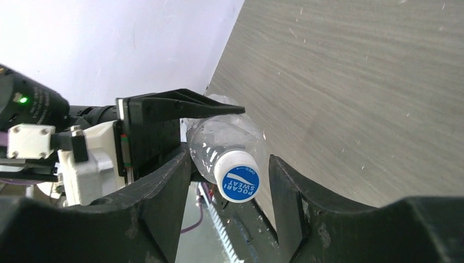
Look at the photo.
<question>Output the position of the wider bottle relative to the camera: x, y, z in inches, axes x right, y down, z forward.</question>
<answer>(-0.2, 0.2, 7.5)</answer>
